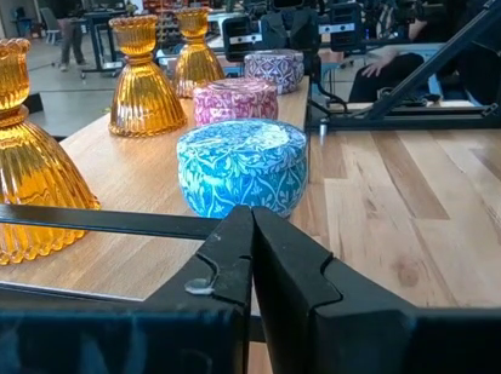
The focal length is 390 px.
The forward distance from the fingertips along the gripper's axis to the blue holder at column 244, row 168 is 2.0 inches.
